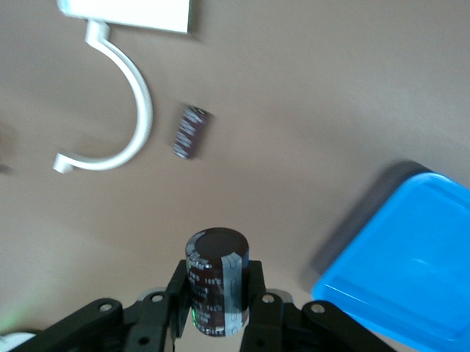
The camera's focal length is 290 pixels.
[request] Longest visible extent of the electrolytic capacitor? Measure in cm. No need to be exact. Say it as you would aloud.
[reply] Five centimetres
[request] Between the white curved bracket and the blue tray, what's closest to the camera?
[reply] The white curved bracket
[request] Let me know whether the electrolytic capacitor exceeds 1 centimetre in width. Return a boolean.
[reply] True
